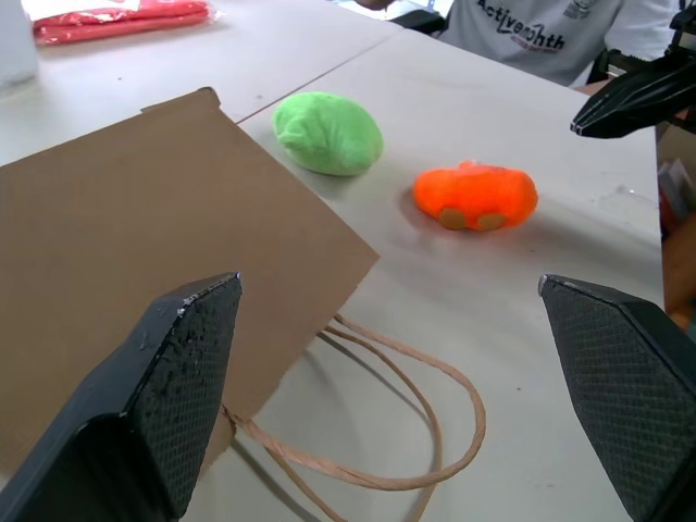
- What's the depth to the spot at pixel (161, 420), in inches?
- ~2.5 inches
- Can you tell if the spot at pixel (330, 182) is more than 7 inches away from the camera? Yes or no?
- Yes
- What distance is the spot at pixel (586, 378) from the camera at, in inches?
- ~3.3 inches
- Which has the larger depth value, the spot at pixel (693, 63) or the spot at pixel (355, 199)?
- The spot at pixel (355, 199)
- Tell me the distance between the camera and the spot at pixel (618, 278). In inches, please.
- ~13.5 inches
